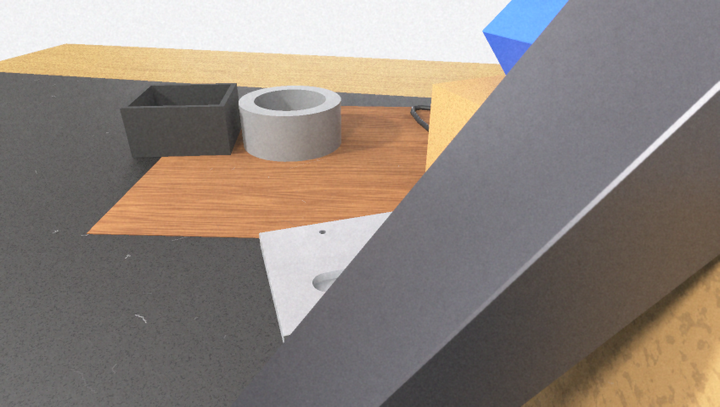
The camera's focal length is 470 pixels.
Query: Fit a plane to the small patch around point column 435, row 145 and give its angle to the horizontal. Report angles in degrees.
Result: 90 deg
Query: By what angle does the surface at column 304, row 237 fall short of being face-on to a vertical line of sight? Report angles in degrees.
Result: 0 deg
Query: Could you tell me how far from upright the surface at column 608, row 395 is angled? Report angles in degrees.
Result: 0 deg
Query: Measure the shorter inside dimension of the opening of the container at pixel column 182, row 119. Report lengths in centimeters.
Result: 7.5 cm
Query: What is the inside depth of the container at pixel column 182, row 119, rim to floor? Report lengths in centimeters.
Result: 4.7 cm
